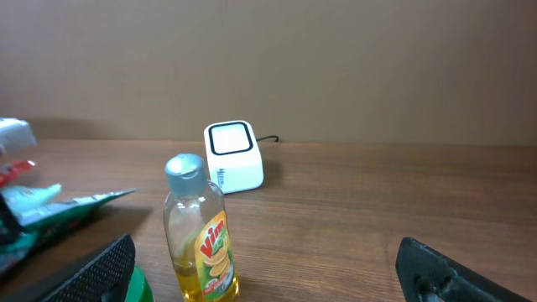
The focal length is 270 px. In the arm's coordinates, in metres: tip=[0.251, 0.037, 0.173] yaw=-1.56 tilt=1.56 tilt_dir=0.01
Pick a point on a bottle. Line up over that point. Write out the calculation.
Bottle: at (196, 230)
Spot straight below the gripper: below the image
Gap right in the image: about -0.064 m
Gap up in the image: about 0.109 m
Image right, in the arm's axes = (cos(yaw), sin(yaw)) = (cos(-1.56), sin(-1.56)) = (0.011, -1.000)
Image up, in the arm's axes = (-sin(yaw), cos(yaw)) = (1.000, 0.011)
Move = gap right * image right + gap up * image up = -0.064 * (0.011, -1.000) + 0.109 * (1.000, 0.011) = (0.108, 0.065) m
Target = tip + move = (0.251, 0.037) + (0.108, 0.065) = (0.359, 0.102) m
Distance to move = sqrt(0.108^2 + 0.065^2) = 0.126 m
Lined up before moving (within 0.02 m)? 0.126 >= 0.02, so no
